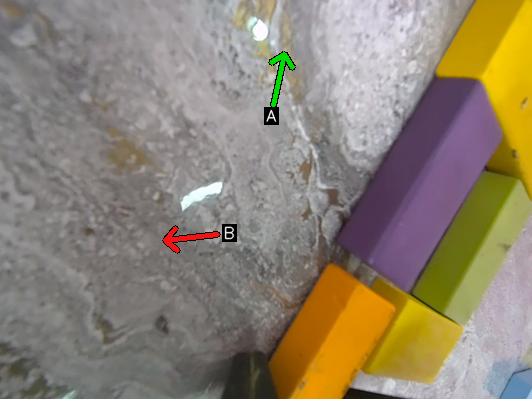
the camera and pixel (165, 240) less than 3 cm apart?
no
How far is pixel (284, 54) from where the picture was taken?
7.1 cm
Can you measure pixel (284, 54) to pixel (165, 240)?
5.0 cm
